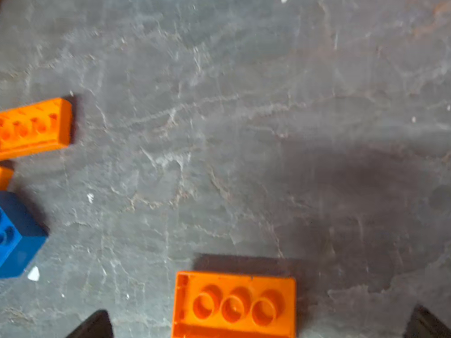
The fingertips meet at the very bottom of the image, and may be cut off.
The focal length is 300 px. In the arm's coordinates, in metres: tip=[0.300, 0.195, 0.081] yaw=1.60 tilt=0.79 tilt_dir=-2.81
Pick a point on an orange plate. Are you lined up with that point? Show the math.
Orange plate: at (231, 311)
Where the gripper would land if it went straight down: (286, 299)
Gap right in the picture ~ -0.028 m
Gap up in the picture ~ -0.006 m
Picture right, in the arm's axes = (cos(yaw), sin(yaw)) = (cos(1.60), sin(1.60)) = (-0.029, 1.000)
Picture up, in the arm's axes = (-sin(yaw), cos(yaw)) = (-1.000, -0.029)
Move = gap right * picture right + gap up * picture up = -0.028 * (-0.029, 1.000) + (-0.006) * (-1.000, -0.029) = (0.007, -0.028) m
New position = tip + move = (0.300, 0.195) + (0.007, -0.028) = (0.307, 0.167) m
Length of the move = sqrt(0.007**2 + (-0.028)**2) = 0.029 m
Lined up (within 0.02 m)? 0.029 >= 0.02, so no
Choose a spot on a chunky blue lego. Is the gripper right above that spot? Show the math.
Chunky blue lego: at (2, 234)
Where the gripper would land if it went straight down: (286, 299)
Gap right in the picture ~ -0.176 m
Gap up in the picture ~ 0.030 m
Picture right, in the arm's axes = (cos(yaw), sin(yaw)) = (cos(1.60), sin(1.60)) = (-0.029, 1.000)
Picture up, in the arm's axes = (-sin(yaw), cos(yaw)) = (-1.000, -0.029)
Move = gap right * picture right + gap up * picture up = -0.176 * (-0.029, 1.000) + 0.030 * (-1.000, -0.029) = (-0.025, -0.177) m
New position = tip + move = (0.300, 0.195) + (-0.025, -0.177) = (0.275, 0.018) m
Length of the move = sqrt((-0.025)**2 + (-0.177)**2) = 0.179 m
Lined up (within 0.02 m)? 0.179 >= 0.02, so no
